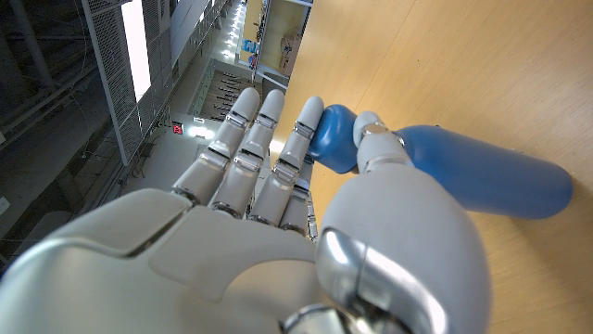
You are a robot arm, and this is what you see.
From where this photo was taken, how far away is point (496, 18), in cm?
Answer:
30.8
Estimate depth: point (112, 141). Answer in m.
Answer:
4.668
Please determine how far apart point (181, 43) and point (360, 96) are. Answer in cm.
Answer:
442.8
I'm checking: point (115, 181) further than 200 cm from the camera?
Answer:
yes
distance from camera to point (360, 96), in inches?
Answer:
24.8
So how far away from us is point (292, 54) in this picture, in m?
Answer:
4.319
